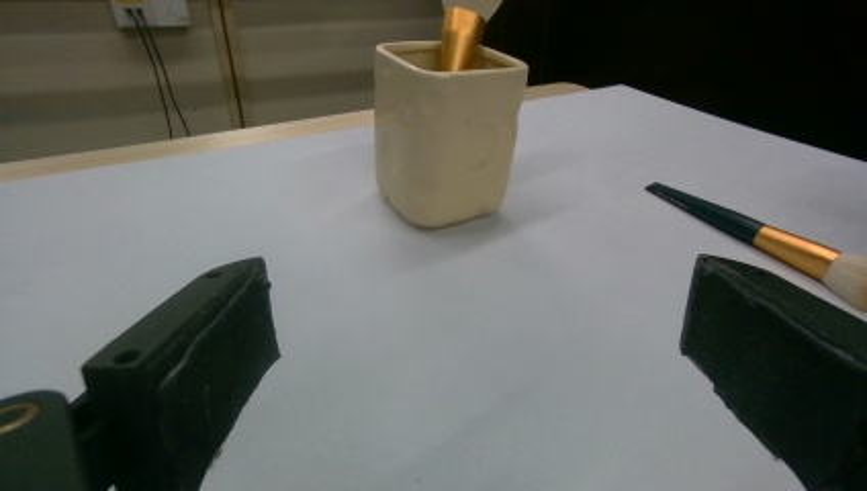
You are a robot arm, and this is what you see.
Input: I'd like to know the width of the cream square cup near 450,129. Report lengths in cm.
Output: Approximately 9.4 cm
